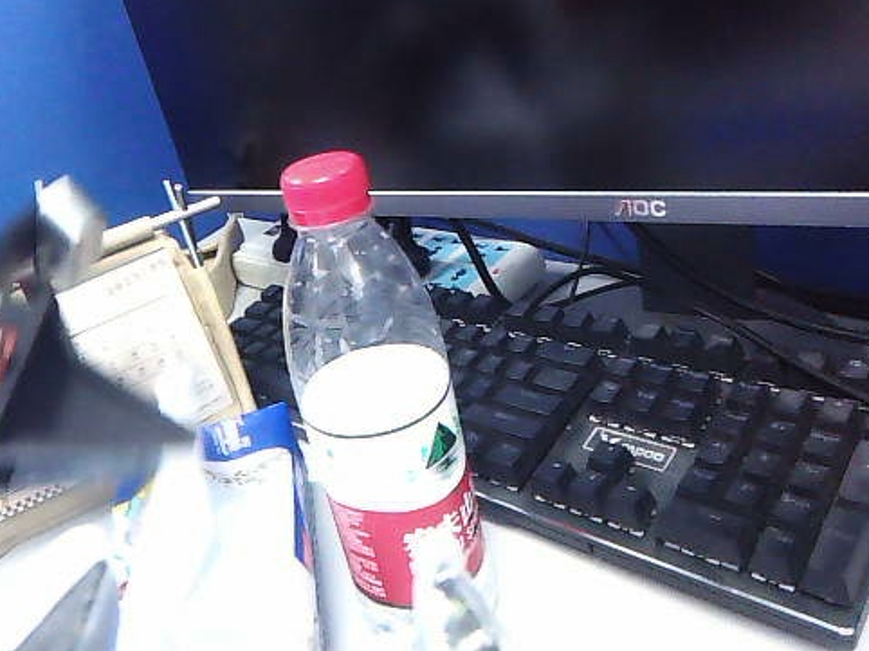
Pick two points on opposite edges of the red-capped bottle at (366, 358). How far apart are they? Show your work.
Real size ≈ 16.5 cm
Edges: (319, 156), (412, 551)
Size in pixels = √((412 − 319)² + (551 − 156)²) = 406 px
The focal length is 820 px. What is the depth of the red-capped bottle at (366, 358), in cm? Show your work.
Distance from the camera = focal length × real size / size in pixels = 820 × 16.5 / 406 = 33.3 cm
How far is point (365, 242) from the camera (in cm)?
30.4
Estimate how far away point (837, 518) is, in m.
0.327
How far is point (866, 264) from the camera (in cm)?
49.3
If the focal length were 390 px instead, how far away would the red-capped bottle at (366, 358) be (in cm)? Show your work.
Distance from the camera = focal length × real size / size in pixels = 390 × 16.5 / 406 = 15.8 cm
